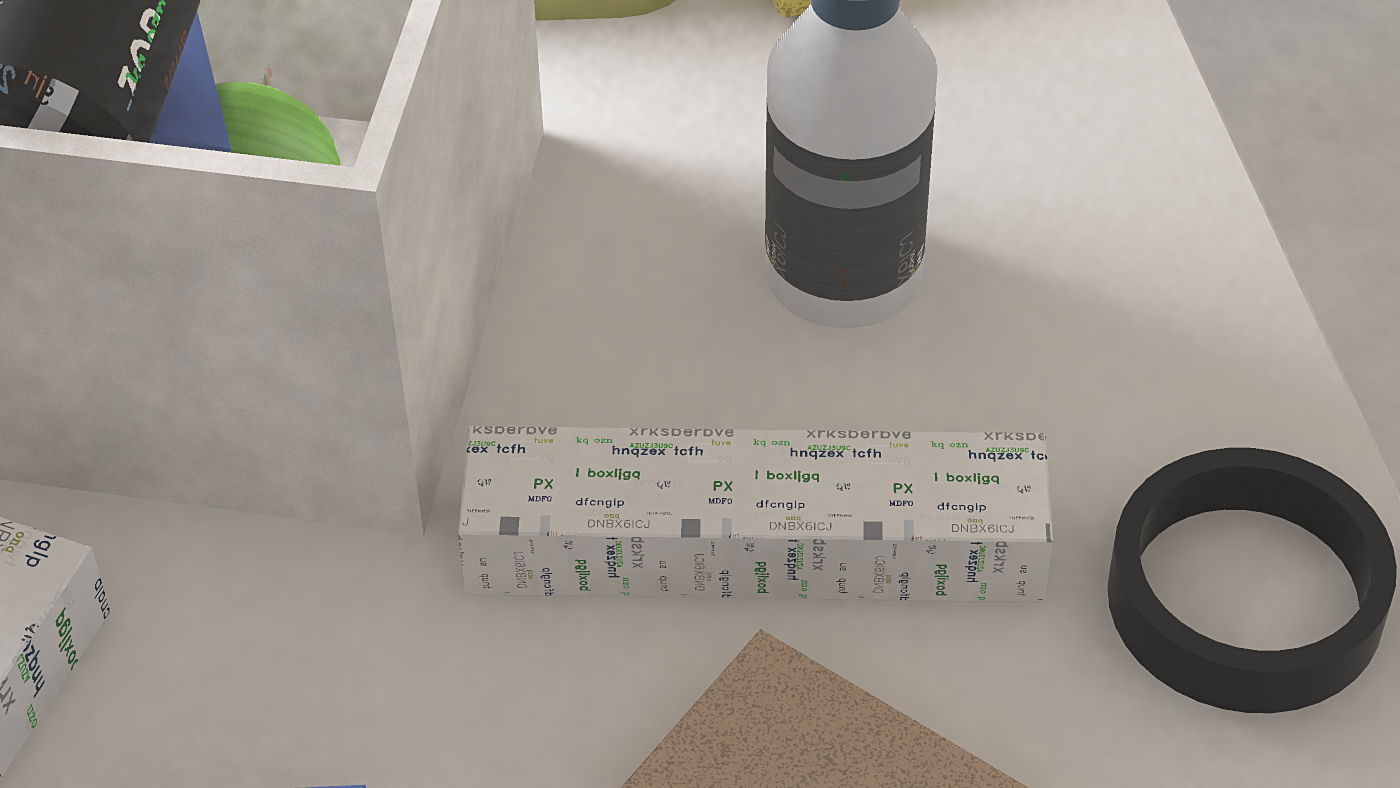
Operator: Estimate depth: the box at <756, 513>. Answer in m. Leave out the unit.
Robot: 0.941
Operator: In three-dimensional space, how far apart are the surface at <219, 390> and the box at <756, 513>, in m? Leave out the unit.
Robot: 0.182
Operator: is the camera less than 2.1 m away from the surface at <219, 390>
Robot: Yes
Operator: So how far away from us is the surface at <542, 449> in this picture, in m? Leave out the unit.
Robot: 0.959
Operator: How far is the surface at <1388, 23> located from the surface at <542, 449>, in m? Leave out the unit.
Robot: 1.413
